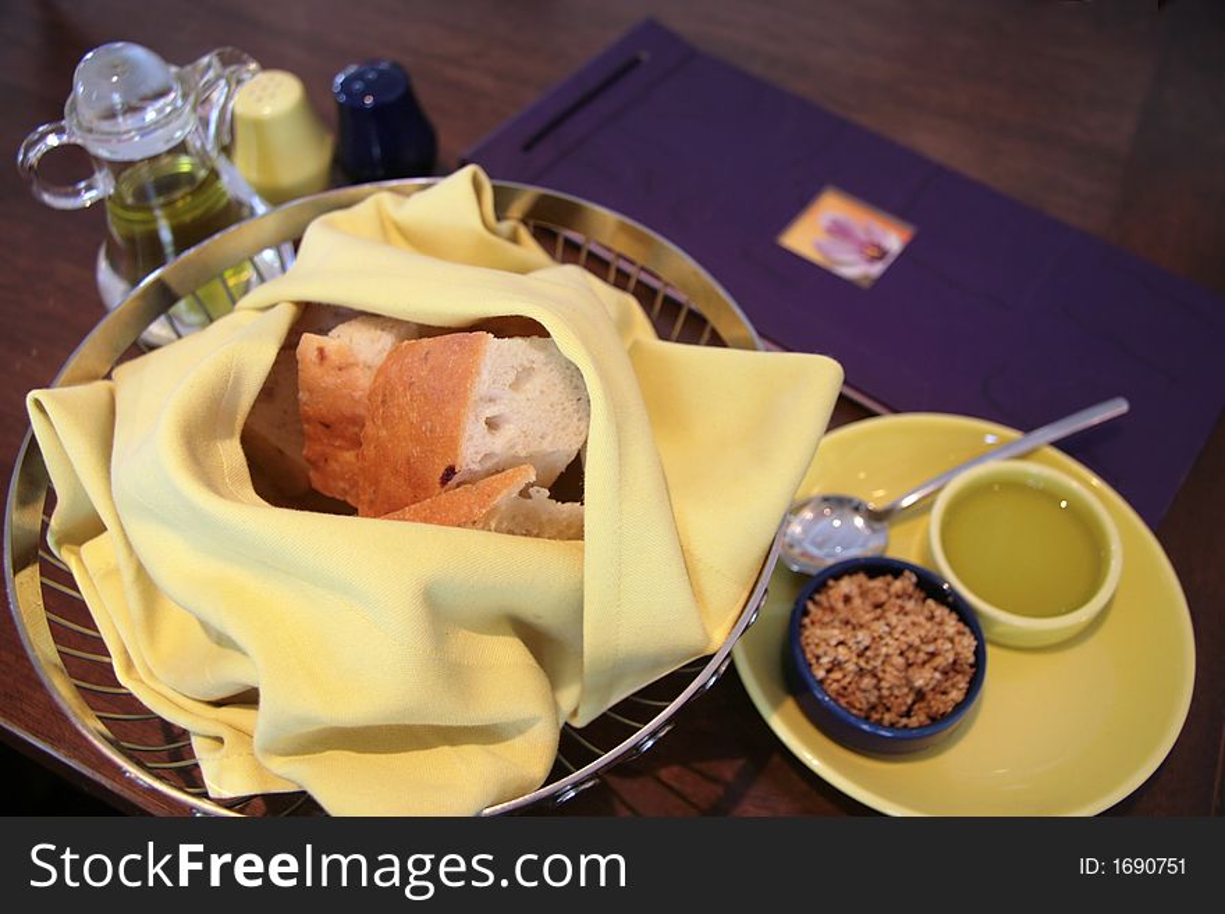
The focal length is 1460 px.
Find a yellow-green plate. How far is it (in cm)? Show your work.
Pixel: (1028, 693)
Opposite edges: (802, 493), (1153, 768)
Apparent size = √((1153 − 802)² + (768 − 493)²) = 446 px
Actual size ≈ 15.4 cm
Distance = focal length × actual size / apparent size = 1460 × 15.4 / 446 = 50.4 cm
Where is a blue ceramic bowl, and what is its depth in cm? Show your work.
Pixel: (849, 721)
Opposite edges: (855, 749), (906, 562)
Apparent size = √((906 − 855)² + (749 − 562)²) = 194 px
Actual size ≈ 6.3 cm
Distance = focal length × actual size / apparent size = 1460 × 6.3 / 194 = 47.4 cm
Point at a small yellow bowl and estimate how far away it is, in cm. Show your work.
Pixel: (1026, 551)
Opposite edges: (950, 483), (1097, 614)
Apparent size = √((1097 − 950)² + (614 − 483)²) = 197 px
Actual size ≈ 7.2 cm
Distance = focal length × actual size / apparent size = 1460 × 7.2 / 197 = 53.4 cm
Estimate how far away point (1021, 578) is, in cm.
52.8
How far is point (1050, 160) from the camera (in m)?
0.676
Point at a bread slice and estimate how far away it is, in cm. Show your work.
Pixel: (467, 416)
Opposite edges: (361, 450), (581, 380)
Apparent size = √((581 − 361)² + (450 − 380)²) = 231 px
Actual size ≈ 7.1 cm
Distance = focal length × actual size / apparent size = 1460 × 7.1 / 231 = 44.9 cm
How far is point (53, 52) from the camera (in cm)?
70.4
